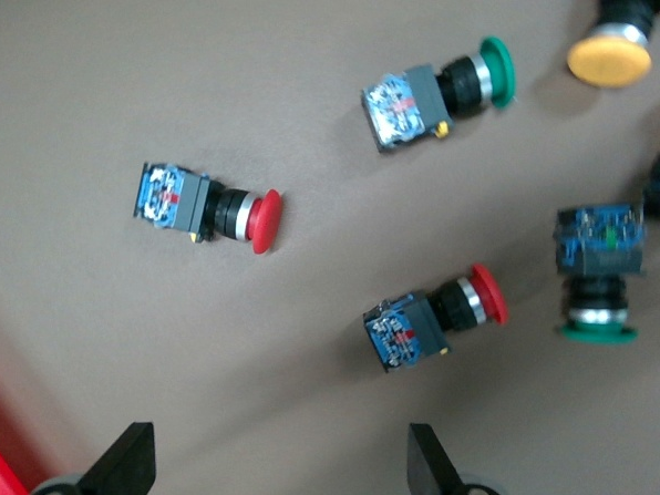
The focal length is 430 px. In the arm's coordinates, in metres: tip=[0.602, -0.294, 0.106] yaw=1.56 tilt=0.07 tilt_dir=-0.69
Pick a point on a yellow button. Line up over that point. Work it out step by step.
Yellow button: at (601, 60)
Where the gripper would land: (301, 342)
Gap right in the image ~ 0.167 m
Gap up in the image ~ 0.162 m
Image right, in the arm's axes = (cos(yaw), sin(yaw)) = (cos(1.56), sin(1.56)) = (0.011, 1.000)
Image up, in the arm's axes = (-sin(yaw), cos(yaw)) = (-1.000, 0.011)
Move = gap right * image right + gap up * image up = 0.167 * (0.011, 1.000) + 0.162 * (-1.000, 0.011) = (-0.160, 0.169) m
Goal = tip + move = (0.602, -0.294) + (-0.160, 0.169) = (0.442, -0.125) m
Distance to move = sqrt((-0.160)**2 + 0.169**2) = 0.233 m
Lined up already (within 0.02 m)? 0.233 >= 0.02, so no
